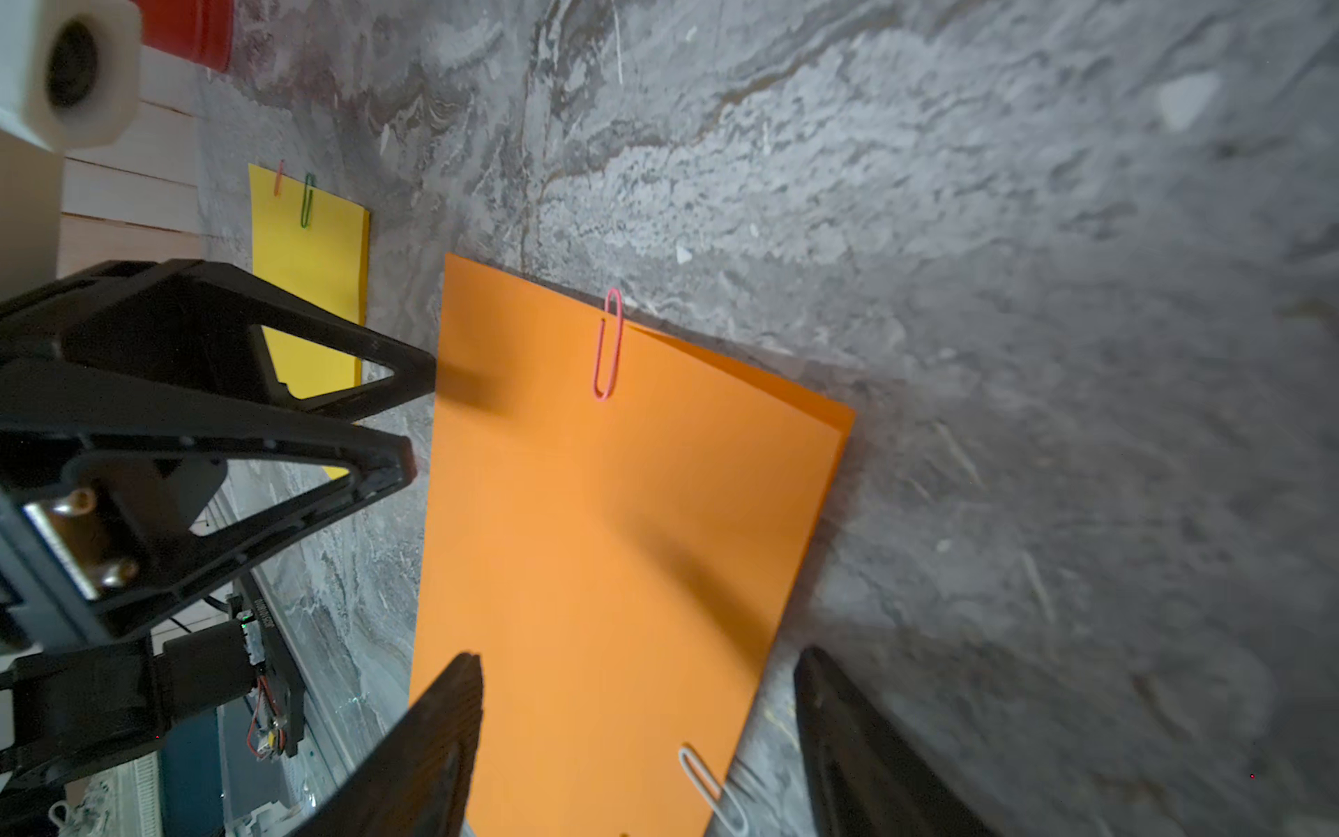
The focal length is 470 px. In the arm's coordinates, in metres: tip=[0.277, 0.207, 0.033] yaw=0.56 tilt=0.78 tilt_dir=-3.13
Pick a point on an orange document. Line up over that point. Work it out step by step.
Orange document: pixel (621, 518)
Where the gripper would land: (704, 634)
Offset right in the picture ≈ -0.026 m
Offset up in the picture ≈ 0.020 m
Picture right, in the arm's axes = (cos(yaw), sin(yaw)) = (cos(0.56), sin(0.56)) = (0.847, 0.531)
Picture up, in the arm's axes = (-sin(yaw), cos(yaw)) = (-0.531, 0.847)
Move = offset right × picture right + offset up × picture up = -0.026 × (0.847, 0.531) + 0.020 × (-0.531, 0.847) = (-0.033, 0.003) m
New position = tip + move = (0.277, 0.207) + (-0.033, 0.003) = (0.244, 0.210) m
Distance to move = √((-0.033)² + 0.003²) = 0.033 m
Already lined up (within 0.02 m)? 0.033 ≥ 0.02, so no
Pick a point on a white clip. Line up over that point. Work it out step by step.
White clip: pixel (690, 759)
Where the gripper would land: (704, 634)
Offset right in the picture ≈ -0.003 m
Offset up in the picture ≈ -0.033 m
Picture right, in the arm's axes = (cos(yaw), sin(yaw)) = (cos(0.56), sin(0.56)) = (0.847, 0.531)
Picture up, in the arm's axes = (-sin(yaw), cos(yaw)) = (-0.531, 0.847)
Move = offset right × picture right + offset up × picture up = -0.003 × (0.847, 0.531) + (-0.033) × (-0.531, 0.847) = (0.015, -0.030) m
New position = tip + move = (0.277, 0.207) + (0.015, -0.030) = (0.292, 0.177) m
Distance to move = √(0.015² + (-0.030)²) = 0.034 m
Already lined up (within 0.02 m)? 0.034 ≥ 0.02, so no
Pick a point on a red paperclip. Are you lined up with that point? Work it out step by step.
Red paperclip: pixel (602, 396)
Where the gripper would land: (704, 634)
Offset right in the picture ≈ -0.033 m
Offset up in the picture ≈ 0.051 m
Picture right, in the arm's axes = (cos(yaw), sin(yaw)) = (cos(0.56), sin(0.56)) = (0.847, 0.531)
Picture up, in the arm's axes = (-sin(yaw), cos(yaw)) = (-0.531, 0.847)
Move = offset right × picture right + offset up × picture up = -0.033 × (0.847, 0.531) + 0.051 × (-0.531, 0.847) = (-0.055, 0.026) m
New position = tip + move = (0.277, 0.207) + (-0.055, 0.026) = (0.222, 0.233) m
Distance to move = √((-0.055)² + 0.026²) = 0.061 m
Lined up (within 0.02 m)? 0.061 ≥ 0.02, so no
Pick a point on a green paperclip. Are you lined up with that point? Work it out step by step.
Green paperclip: pixel (309, 181)
Where the gripper would land: (704, 634)
Offset right in the picture ≈ -0.264 m
Offset up in the picture ≈ 0.155 m
Picture right, in the arm's axes = (cos(yaw), sin(yaw)) = (cos(0.56), sin(0.56)) = (0.847, 0.531)
Picture up, in the arm's axes = (-sin(yaw), cos(yaw)) = (-0.531, 0.847)
Move = offset right × picture right + offset up × picture up = -0.264 × (0.847, 0.531) + 0.155 × (-0.531, 0.847) = (-0.306, -0.009) m
New position = tip + move = (0.277, 0.207) + (-0.306, -0.009) = (-0.029, 0.198) m
Distance to move = √((-0.306)² + (-0.009)²) = 0.306 m
Lined up (within 0.02 m)? 0.306 ≥ 0.02, so no
